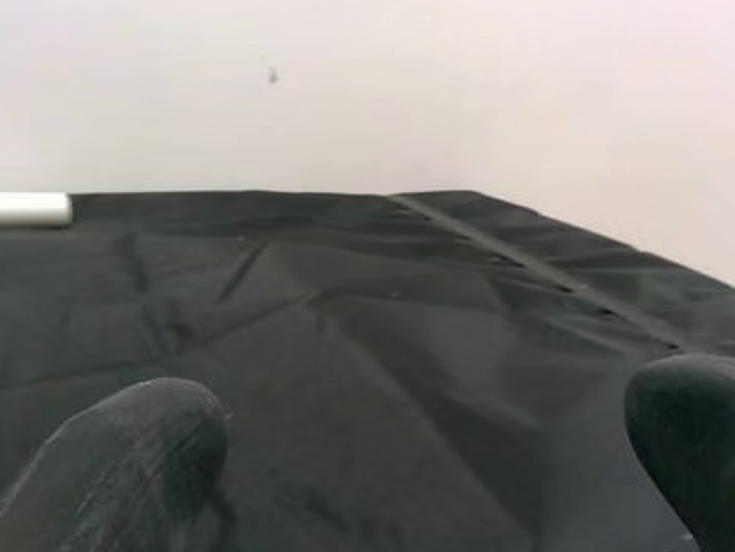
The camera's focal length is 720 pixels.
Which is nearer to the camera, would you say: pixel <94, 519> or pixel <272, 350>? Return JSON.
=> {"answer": "pixel <94, 519>"}
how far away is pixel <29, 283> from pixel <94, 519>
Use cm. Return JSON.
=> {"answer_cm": 37.2}
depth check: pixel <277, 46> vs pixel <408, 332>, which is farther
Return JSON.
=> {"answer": "pixel <277, 46>"}
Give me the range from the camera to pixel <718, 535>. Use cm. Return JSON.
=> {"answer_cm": 7.7}
